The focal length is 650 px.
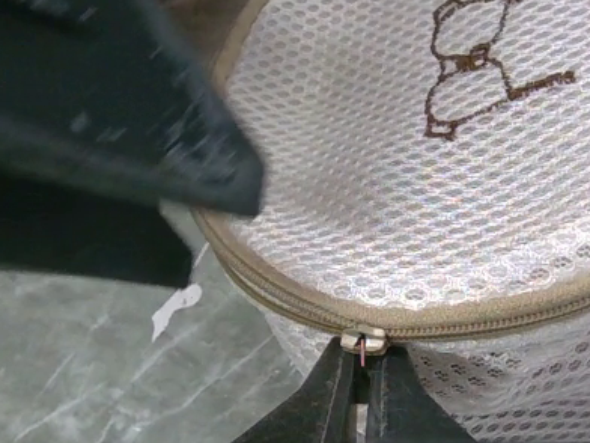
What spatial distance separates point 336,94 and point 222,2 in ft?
0.789

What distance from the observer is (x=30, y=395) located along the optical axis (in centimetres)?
33.5

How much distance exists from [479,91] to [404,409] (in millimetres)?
88

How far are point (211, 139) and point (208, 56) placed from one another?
0.277 m

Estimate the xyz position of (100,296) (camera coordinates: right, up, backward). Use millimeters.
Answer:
(-96, -38, -343)

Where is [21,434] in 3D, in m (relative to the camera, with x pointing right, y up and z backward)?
(-0.129, -0.103, -0.328)

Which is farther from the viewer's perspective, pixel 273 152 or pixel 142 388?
pixel 142 388

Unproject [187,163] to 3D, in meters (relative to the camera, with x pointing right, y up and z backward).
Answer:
(-0.017, 0.009, -0.111)

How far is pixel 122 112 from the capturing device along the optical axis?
10.9cm

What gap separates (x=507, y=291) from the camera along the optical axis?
122mm

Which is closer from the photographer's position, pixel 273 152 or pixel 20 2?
pixel 20 2

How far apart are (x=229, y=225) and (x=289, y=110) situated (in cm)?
3.7

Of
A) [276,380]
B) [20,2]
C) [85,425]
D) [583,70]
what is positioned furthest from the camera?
[85,425]

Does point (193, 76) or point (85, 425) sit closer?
point (193, 76)

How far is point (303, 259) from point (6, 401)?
0.254 m

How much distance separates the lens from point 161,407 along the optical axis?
0.308 m

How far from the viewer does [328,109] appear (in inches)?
6.80

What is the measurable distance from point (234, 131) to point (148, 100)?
0.015 meters

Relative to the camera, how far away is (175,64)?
11.4cm

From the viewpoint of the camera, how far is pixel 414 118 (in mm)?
159

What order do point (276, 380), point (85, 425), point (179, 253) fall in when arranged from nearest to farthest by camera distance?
point (179, 253), point (276, 380), point (85, 425)

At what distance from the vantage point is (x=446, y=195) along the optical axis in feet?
0.463

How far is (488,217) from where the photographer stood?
13.3 cm
